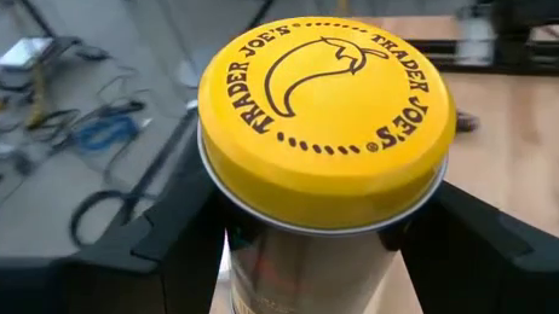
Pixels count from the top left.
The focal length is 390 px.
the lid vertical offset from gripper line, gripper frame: 3 centimeters up.
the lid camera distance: 7 centimeters.
